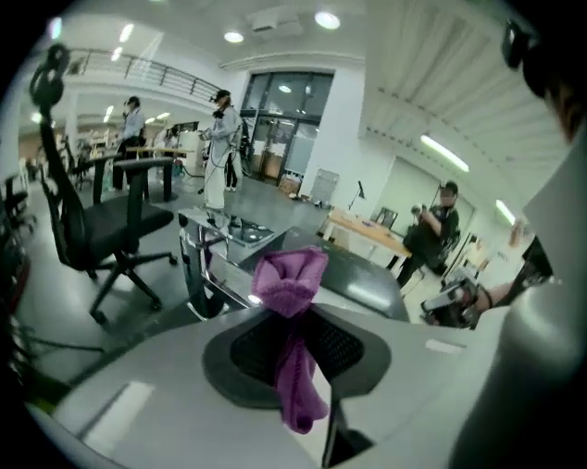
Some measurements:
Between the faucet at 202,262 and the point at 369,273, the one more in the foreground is the faucet at 202,262.
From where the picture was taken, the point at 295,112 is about 3.63 m away.
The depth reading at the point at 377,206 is 3.77 m.
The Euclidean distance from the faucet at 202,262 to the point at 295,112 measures 5.27 m.
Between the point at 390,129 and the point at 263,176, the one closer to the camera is the point at 390,129.
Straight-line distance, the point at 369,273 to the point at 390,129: 3.75 m.
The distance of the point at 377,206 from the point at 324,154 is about 2.15 m.
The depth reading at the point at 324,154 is 3.58 m.
